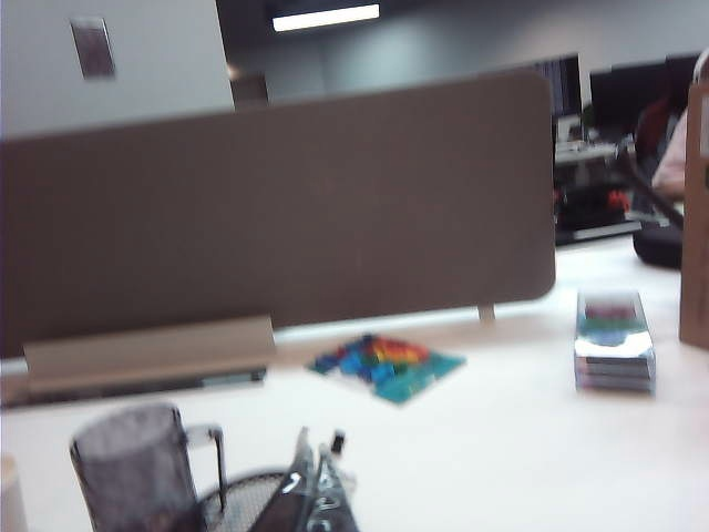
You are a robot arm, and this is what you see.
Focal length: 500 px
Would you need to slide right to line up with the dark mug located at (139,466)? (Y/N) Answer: N
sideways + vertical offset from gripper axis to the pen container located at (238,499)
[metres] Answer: left by 0.093 and down by 0.292
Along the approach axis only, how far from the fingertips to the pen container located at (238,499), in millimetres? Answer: 184
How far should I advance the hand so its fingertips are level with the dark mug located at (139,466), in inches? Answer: 6.3
